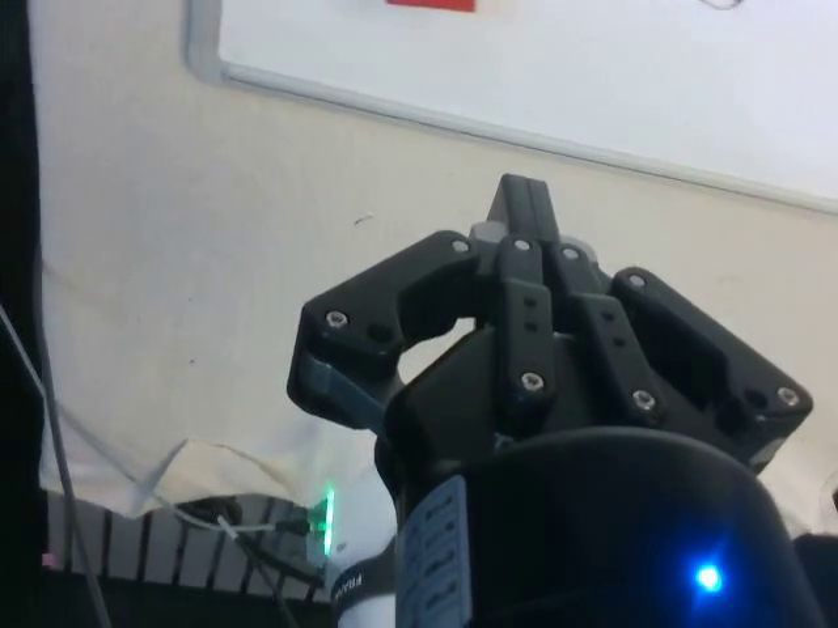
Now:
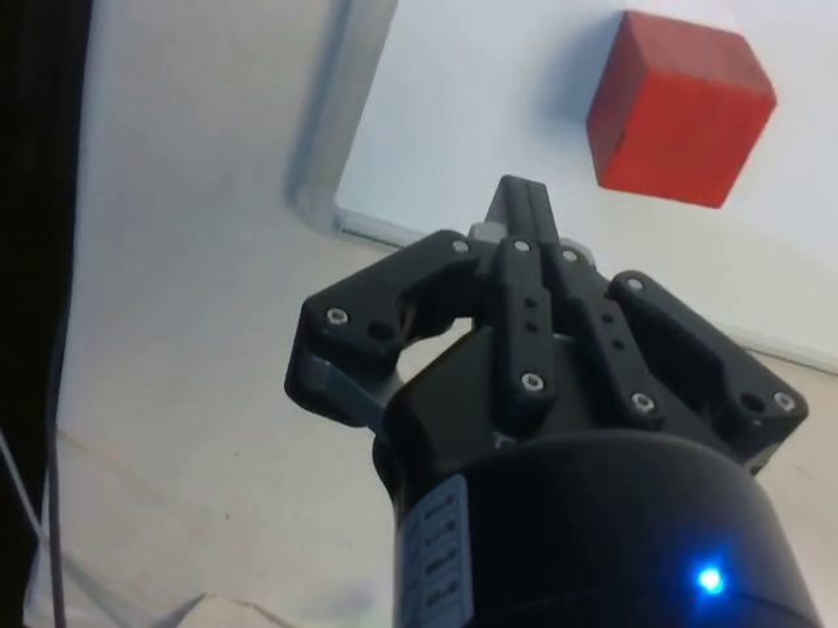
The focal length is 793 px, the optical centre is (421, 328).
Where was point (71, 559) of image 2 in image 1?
[72, 414]
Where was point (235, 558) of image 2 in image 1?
[204, 400]
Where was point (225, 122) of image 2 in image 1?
out of view
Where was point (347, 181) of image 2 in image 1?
[224, 36]
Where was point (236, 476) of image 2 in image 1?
[191, 320]
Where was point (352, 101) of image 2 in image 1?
out of view
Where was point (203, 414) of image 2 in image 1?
[155, 261]
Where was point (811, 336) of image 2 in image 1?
[609, 137]
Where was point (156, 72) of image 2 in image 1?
out of view
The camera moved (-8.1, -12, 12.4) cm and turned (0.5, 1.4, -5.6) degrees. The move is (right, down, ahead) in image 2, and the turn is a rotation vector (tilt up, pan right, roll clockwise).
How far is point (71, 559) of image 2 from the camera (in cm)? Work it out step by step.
Match in image 1: (72, 414)
Lens distortion: small
Corrected for the turn = (72, 414) rotated by (-0.5, -1.4, 5.6) degrees = (41, 386)
Disparity in y = 386 - 559 = -173 px
Pixels from centre = 386 - 328 = 58 px
Depth = (focal length * move down - pixels from centre * move ahead) / disparity = (793 * (-12) - 58 * 12.4) / (-173) = (-9516 - 719.2) / (-173) = -10235.2 / (-173) = 59.2 cm
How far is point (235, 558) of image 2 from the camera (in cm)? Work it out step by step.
Match in image 1: (204, 400)
Lens distortion: small
Corrected for the turn = (204, 400) rotated by (-0.5, -1.4, 5.6) degrees = (176, 385)
Disparity in y = 385 - 558 = -173 px
Pixels from centre = 385 - 328 = 57 px
Depth = (focal length * move down - pixels from centre * move ahead) / disparity = (793 * (-12) - 57 * 12.4) / (-173) = (-9516 - 706.8) / (-173) = -10222.8 / (-173) = 59.1 cm
